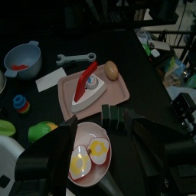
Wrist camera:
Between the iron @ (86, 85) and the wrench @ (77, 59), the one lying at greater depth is the wrench.
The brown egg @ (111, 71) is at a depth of forty-one centimetres.
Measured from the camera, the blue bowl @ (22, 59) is forty-five centimetres away.
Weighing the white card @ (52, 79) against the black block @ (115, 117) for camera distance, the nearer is the black block.
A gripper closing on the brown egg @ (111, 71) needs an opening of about four centimetres.
